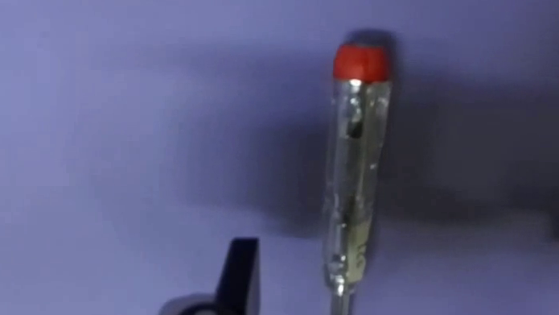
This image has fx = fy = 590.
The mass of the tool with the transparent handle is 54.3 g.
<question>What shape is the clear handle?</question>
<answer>It is long, narrow and roughly cylindrical.</answer>
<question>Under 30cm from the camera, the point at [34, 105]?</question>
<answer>yes</answer>
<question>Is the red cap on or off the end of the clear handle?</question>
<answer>The red cap is on the end of the handle.</answer>
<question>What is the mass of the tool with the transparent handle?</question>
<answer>54.3 g</answer>
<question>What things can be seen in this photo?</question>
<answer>A clear-handled tool with a red end and a dark gripper part are seen against a purplish-blue surface.</answer>
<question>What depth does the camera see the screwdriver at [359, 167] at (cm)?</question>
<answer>16.7</answer>
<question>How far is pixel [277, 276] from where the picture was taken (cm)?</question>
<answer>19.2</answer>
